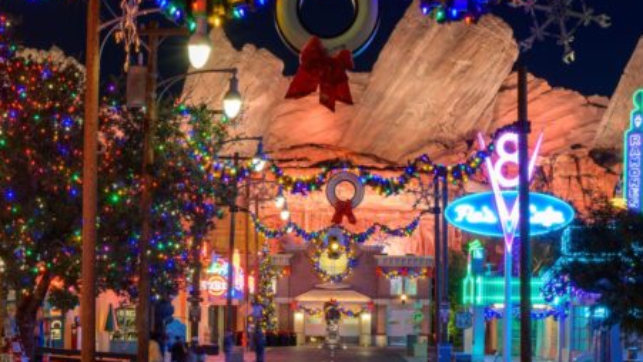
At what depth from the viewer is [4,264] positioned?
4086cm

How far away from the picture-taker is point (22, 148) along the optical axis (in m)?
40.4

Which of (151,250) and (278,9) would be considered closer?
(278,9)

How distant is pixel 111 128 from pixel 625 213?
83.3ft

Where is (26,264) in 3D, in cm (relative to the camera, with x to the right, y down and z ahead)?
(-838, 236, 4069)

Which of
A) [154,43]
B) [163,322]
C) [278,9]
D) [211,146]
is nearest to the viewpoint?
[278,9]

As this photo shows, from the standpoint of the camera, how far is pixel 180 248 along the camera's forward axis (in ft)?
161

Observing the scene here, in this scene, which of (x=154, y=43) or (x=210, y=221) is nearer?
(x=154, y=43)

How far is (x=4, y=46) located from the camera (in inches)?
1659

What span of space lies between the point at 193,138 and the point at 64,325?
1827 cm

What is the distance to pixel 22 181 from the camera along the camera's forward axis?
133 ft

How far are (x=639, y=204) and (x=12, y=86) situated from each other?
76.4ft

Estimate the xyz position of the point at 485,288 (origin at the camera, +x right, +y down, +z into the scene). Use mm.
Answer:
(6671, 4391, 59078)

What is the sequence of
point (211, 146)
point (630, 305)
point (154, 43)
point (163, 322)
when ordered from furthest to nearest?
point (211, 146) > point (163, 322) > point (154, 43) > point (630, 305)

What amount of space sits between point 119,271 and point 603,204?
77.8ft

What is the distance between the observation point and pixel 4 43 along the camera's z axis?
42.3 metres

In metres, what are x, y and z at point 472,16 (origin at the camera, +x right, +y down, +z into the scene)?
(1.82, -1.99, 17.66)

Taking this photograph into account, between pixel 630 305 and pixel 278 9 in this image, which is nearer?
pixel 278 9

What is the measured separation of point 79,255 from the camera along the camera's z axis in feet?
135

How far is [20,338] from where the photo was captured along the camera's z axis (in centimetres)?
4305

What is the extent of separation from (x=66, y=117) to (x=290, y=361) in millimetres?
30302

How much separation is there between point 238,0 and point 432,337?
57.9 m

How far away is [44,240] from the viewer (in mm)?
40896
